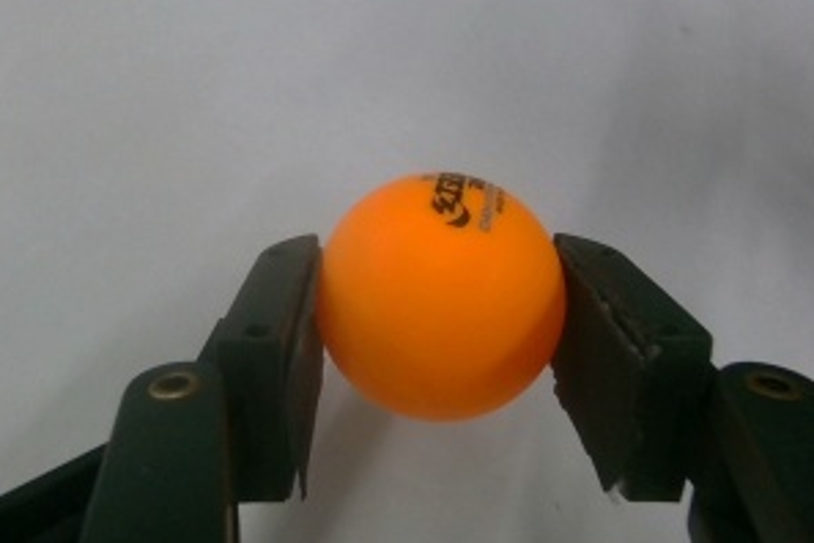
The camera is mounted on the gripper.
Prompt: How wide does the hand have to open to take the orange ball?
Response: 33 mm

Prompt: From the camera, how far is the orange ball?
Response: 69 mm

